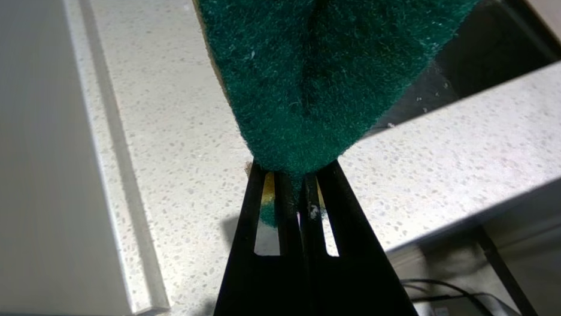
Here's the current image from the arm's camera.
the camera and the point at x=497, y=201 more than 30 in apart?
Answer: no
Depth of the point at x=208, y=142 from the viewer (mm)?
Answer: about 364 mm
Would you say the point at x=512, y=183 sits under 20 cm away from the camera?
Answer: no
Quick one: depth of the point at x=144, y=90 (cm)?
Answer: about 39 cm
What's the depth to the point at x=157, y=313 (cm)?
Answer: about 30 cm
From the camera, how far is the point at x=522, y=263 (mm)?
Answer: about 962 mm
